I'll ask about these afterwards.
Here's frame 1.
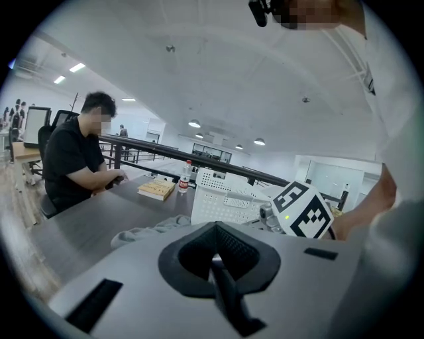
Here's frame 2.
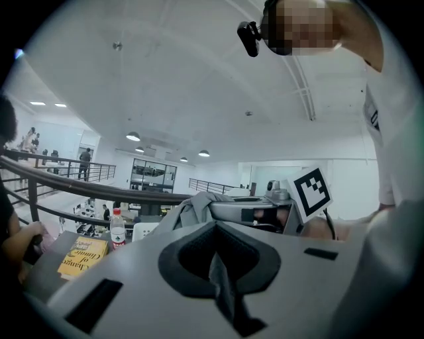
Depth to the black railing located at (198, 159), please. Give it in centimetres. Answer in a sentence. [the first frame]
The distance from the camera to the black railing located at (198, 159) is 84 centimetres.
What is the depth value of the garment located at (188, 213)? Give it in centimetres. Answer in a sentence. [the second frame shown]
The estimated depth of the garment located at (188, 213) from the camera is 18 centimetres.
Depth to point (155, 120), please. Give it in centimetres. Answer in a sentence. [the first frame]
By my estimate, point (155, 120) is 430 centimetres from the camera.
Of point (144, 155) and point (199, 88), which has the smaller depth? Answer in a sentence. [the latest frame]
Looking at point (144, 155) and point (199, 88), what sits nearer the lens is point (199, 88).
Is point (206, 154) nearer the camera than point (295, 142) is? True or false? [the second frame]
false
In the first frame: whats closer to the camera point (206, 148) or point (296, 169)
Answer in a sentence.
Looking at point (206, 148) and point (296, 169), what sits nearer the lens is point (296, 169).
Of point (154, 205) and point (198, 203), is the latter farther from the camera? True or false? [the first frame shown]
false
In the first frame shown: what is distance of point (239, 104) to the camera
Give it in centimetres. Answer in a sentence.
The estimated depth of point (239, 104) from the camera is 325 centimetres.
